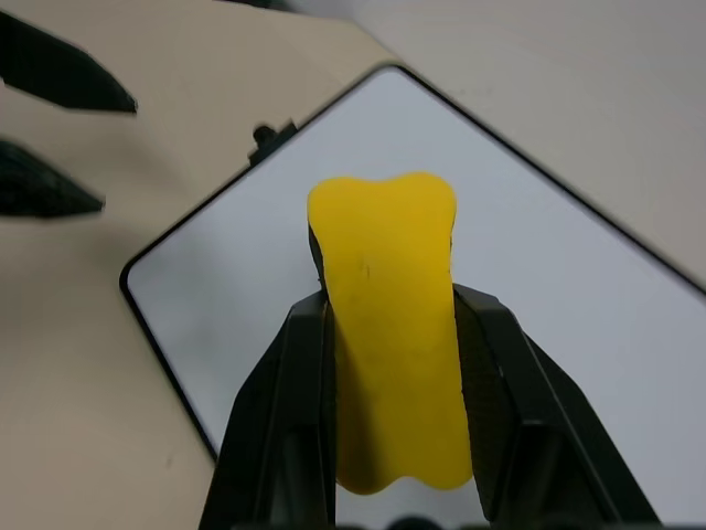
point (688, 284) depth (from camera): 17 centimetres
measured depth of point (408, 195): 10 centimetres
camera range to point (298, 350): 7 centimetres
